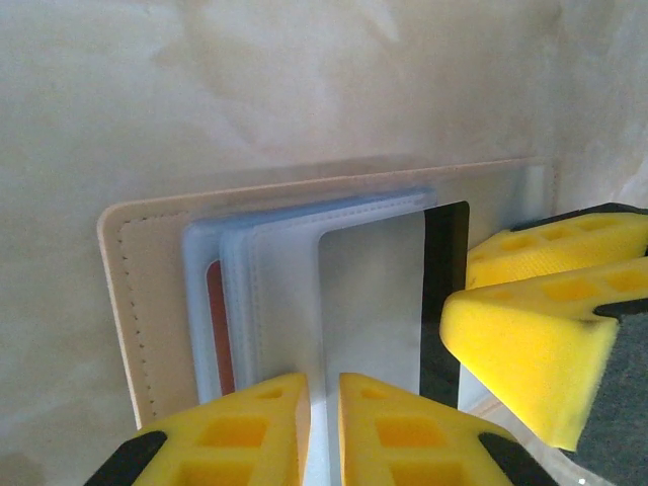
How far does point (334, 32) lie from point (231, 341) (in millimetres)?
76

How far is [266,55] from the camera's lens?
0.284 ft

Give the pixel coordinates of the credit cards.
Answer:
(370, 304)

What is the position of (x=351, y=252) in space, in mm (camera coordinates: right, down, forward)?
(9, 2, 106)

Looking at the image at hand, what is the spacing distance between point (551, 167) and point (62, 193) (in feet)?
0.562

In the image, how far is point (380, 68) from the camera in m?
0.104

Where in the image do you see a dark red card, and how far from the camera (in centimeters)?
(214, 324), 8.5 centimeters

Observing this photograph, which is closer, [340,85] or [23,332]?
[23,332]

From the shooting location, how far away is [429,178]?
0.123 metres

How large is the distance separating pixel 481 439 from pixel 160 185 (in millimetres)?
73

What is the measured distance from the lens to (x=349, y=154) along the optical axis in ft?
0.342

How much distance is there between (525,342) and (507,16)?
4.17 inches

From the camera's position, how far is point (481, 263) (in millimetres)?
124

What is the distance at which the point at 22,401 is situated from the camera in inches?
2.88

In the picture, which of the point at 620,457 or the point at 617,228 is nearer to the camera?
the point at 620,457

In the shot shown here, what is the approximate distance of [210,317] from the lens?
0.085 m

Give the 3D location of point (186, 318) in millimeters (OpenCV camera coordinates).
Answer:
(-29, 16, 88)

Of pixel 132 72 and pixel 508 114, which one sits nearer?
pixel 132 72

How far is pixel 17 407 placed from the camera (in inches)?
2.87
